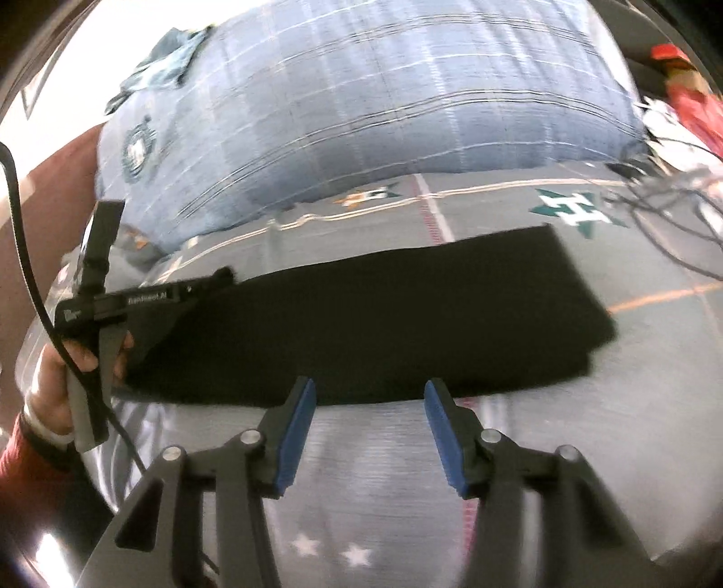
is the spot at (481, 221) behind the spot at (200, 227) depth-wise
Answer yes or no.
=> No.
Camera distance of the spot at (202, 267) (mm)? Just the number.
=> 358
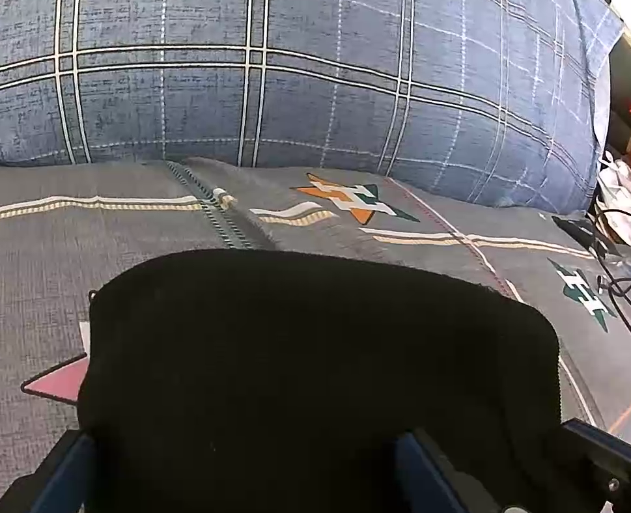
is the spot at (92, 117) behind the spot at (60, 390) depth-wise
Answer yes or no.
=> Yes.
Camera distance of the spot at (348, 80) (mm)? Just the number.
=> 359
